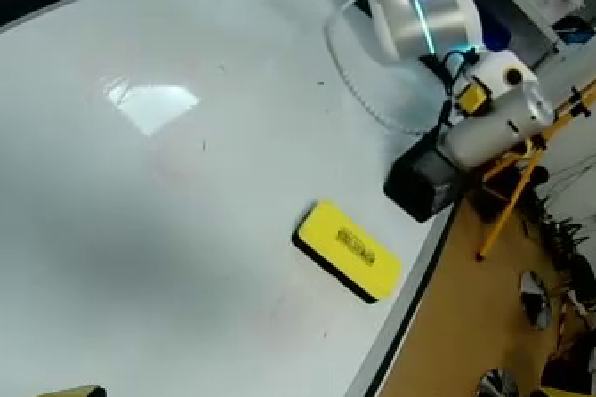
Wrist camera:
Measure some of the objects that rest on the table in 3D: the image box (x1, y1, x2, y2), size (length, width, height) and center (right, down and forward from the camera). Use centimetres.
yellow whiteboard eraser: [294, 201, 400, 303]; [11.1, 5.3, 2.7]; [4.8, 5.8, 36.3] cm

